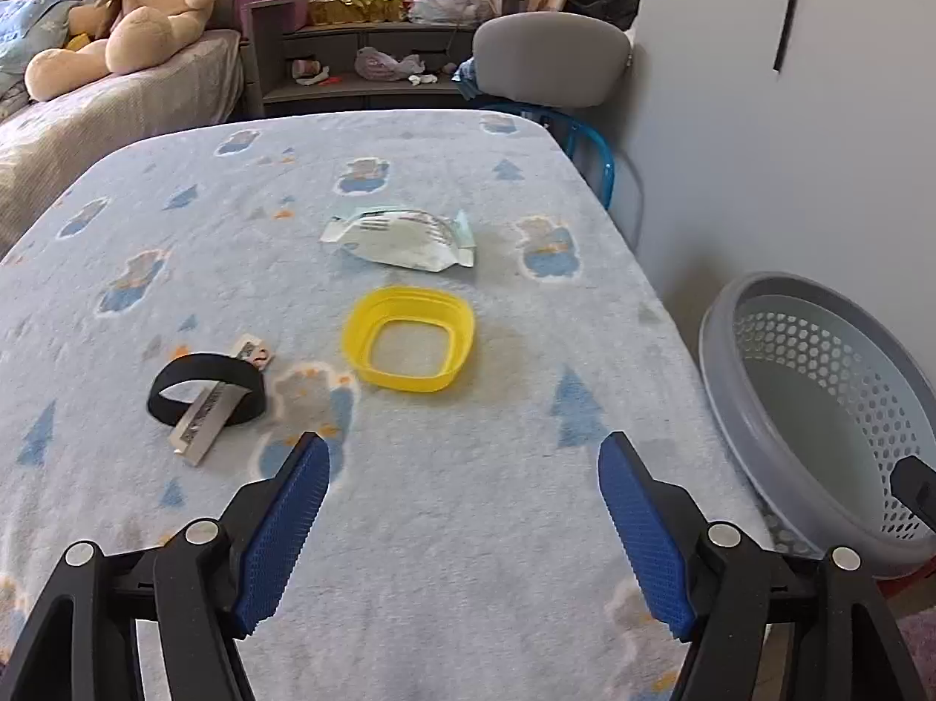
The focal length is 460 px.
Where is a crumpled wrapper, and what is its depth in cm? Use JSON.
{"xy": [398, 237], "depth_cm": 31.4}
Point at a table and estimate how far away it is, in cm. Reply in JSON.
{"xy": [90, 497], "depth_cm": 17.6}
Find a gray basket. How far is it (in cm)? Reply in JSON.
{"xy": [825, 423], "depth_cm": 34.7}
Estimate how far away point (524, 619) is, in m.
0.163
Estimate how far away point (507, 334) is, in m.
0.285
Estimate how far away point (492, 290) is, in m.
0.315
